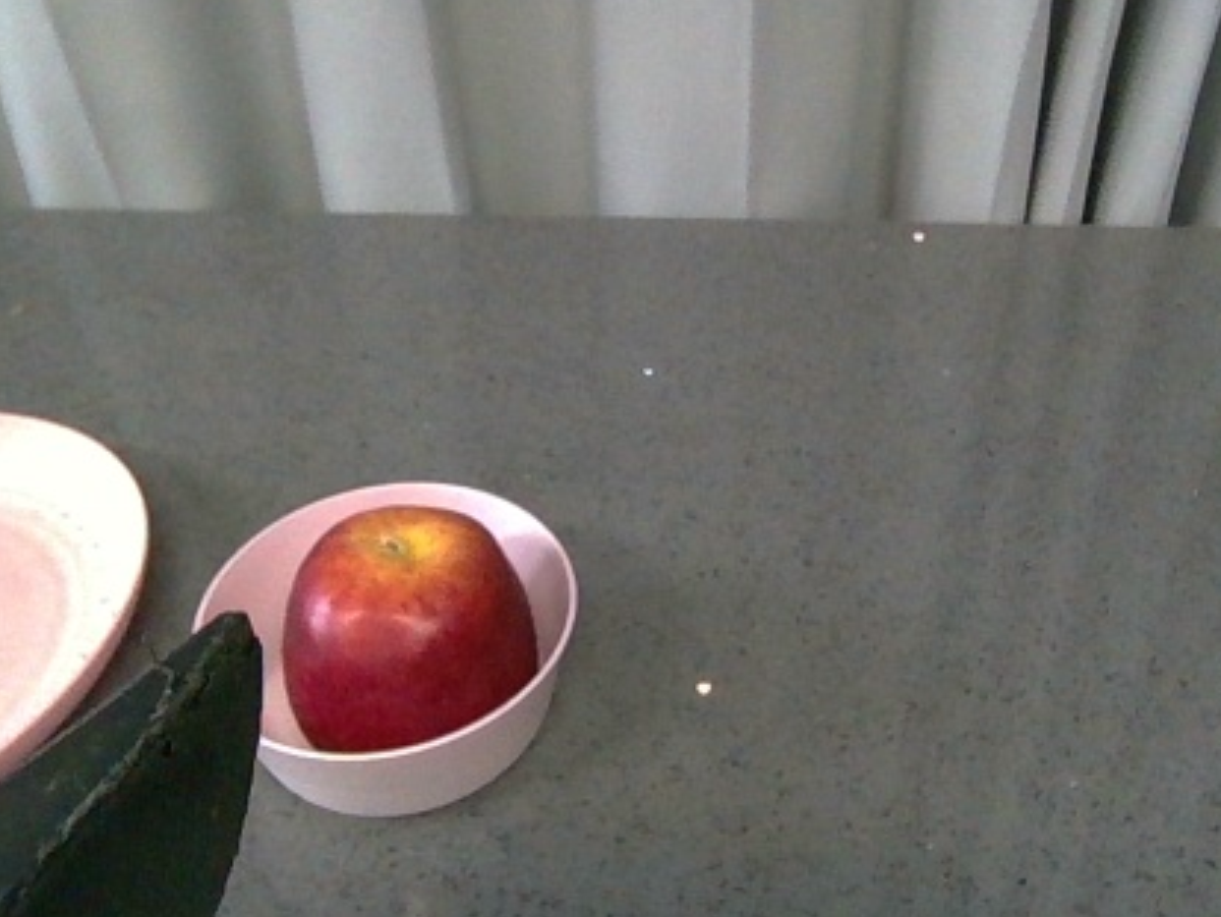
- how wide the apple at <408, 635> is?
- 7.5 centimeters.
